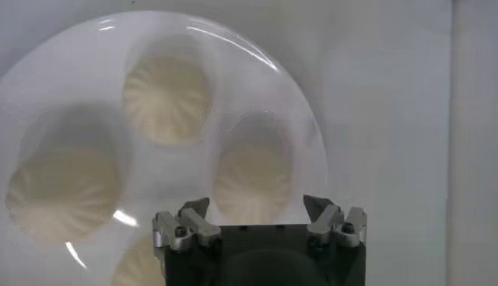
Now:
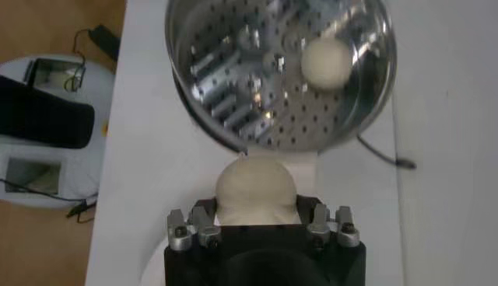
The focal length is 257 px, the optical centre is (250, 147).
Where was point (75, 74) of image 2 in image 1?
out of view
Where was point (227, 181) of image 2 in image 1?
moved
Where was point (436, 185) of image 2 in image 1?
out of view
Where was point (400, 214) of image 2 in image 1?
[450, 70]
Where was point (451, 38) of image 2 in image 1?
out of view
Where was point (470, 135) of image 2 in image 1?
out of view
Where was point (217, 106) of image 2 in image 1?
out of view
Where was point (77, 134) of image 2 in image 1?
out of view
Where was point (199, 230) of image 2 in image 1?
on the gripper
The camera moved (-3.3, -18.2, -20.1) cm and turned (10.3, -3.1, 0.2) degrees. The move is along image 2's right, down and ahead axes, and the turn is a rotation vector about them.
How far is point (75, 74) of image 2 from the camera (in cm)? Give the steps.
In image 1: out of view, so can't triangulate
Estimated depth ≈ 102.9 cm
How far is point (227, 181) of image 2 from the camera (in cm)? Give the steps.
In image 1: it moved, so can't triangulate
Estimated depth ≈ 22.9 cm
